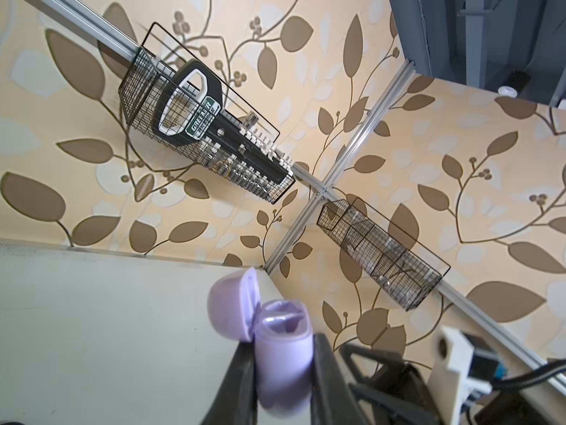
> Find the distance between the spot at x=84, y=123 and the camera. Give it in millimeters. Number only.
452
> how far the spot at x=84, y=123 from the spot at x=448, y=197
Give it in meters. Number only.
0.930
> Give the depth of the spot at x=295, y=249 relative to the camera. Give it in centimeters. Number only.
102.6
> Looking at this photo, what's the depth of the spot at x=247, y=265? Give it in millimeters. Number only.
977
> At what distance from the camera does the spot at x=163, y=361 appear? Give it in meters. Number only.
0.457
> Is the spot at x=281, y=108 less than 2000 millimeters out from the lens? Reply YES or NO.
YES
